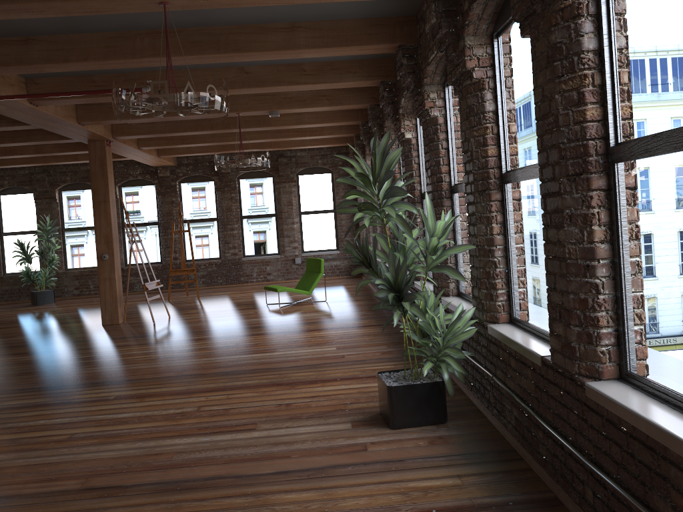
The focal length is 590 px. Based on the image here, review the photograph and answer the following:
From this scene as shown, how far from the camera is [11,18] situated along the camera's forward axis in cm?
429

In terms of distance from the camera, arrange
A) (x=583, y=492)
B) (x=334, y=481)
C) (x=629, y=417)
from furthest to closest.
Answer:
(x=334, y=481)
(x=583, y=492)
(x=629, y=417)

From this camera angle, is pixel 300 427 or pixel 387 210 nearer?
pixel 387 210

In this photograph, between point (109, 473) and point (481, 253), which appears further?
point (481, 253)

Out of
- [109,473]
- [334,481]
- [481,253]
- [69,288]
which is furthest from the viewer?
[69,288]

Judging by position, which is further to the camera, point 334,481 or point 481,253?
point 481,253

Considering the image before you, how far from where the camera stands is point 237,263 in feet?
48.5

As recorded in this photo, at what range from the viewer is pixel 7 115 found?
736cm

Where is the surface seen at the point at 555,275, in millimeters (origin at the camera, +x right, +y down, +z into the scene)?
(1055, 231, 2908)

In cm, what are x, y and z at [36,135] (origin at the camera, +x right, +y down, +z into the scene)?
(-505, -154, 977)

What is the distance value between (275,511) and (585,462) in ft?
5.12

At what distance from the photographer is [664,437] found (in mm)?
2060

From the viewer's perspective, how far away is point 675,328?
2.25m

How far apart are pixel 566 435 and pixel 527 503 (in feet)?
1.32

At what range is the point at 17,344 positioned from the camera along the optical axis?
8.65 meters

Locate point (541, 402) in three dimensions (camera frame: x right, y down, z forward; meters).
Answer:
(1.09, 0.95, 3.22)

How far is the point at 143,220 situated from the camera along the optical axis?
14.8 meters

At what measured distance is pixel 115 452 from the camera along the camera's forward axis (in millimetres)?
4082

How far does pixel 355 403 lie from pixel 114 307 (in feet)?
21.0

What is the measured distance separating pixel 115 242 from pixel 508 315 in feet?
25.2

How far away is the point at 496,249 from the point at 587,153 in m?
1.54

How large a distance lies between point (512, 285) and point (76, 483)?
3.07 meters

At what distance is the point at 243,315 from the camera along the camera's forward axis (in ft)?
32.3
